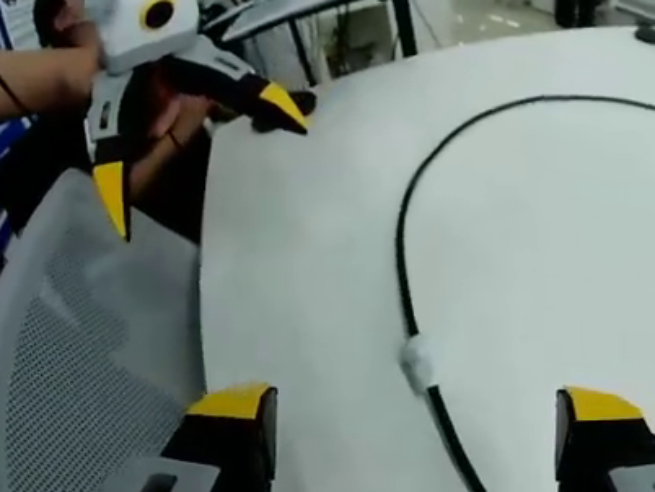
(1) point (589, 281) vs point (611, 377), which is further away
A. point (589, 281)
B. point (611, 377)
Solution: A
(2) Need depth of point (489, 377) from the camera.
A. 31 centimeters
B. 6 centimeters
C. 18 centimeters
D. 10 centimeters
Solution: C
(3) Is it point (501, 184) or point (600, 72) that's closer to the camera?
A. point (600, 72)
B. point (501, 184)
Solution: B
